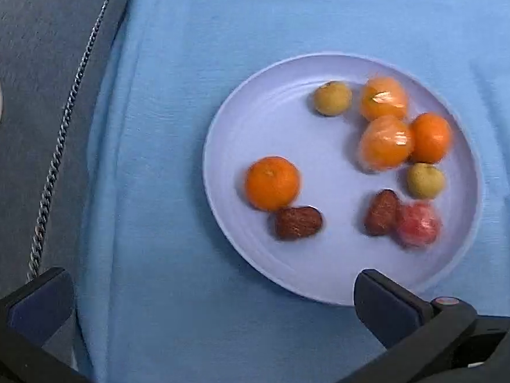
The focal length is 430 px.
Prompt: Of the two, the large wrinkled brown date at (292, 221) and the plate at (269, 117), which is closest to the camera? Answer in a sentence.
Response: Of the plate at (269, 117) and the large wrinkled brown date at (292, 221), the one nearer the lens is the large wrinkled brown date.

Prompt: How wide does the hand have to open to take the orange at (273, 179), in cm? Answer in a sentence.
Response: The width of the orange at (273, 179) is 3.6 centimeters.

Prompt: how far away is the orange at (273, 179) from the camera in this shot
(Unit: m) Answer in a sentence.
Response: From the lens, the orange at (273, 179) is about 0.276 meters away.

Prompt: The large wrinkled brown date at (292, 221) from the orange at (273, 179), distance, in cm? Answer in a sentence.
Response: The distance from the large wrinkled brown date at (292, 221) to the orange at (273, 179) is 2.9 centimeters.

